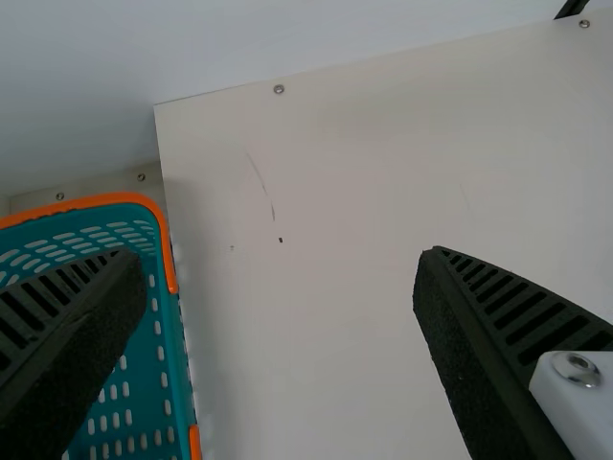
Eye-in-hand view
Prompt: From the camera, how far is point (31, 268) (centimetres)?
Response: about 49.0 cm

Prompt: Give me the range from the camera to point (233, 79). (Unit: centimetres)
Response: about 49.9 cm

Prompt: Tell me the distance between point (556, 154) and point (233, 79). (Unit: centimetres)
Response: about 42.8 cm

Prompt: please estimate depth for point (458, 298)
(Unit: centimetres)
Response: about 9.0 cm

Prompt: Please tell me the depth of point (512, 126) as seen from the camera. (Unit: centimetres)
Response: about 48.1 cm

